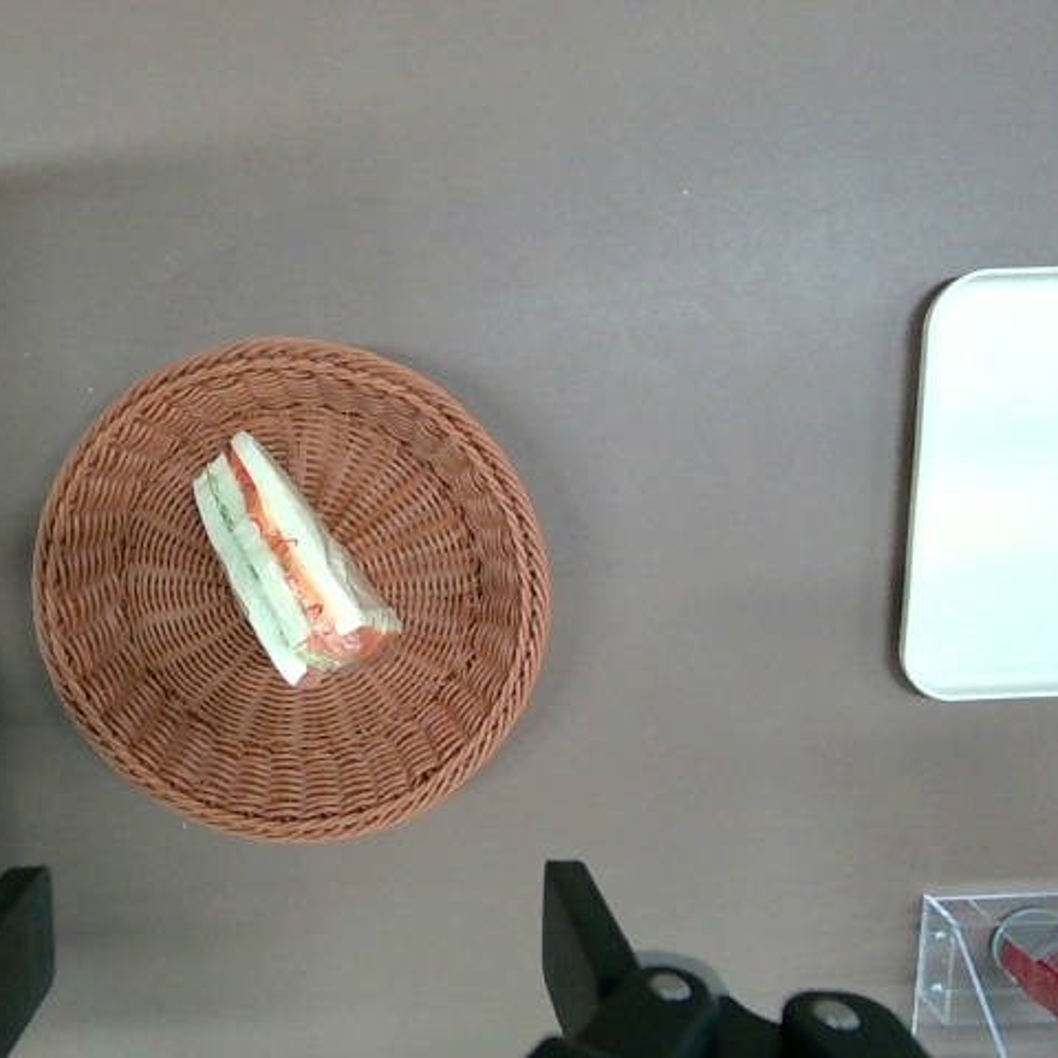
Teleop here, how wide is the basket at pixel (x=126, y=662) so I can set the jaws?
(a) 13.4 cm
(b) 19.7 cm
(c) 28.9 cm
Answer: c
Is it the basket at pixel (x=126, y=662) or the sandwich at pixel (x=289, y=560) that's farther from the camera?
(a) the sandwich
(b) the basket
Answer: b
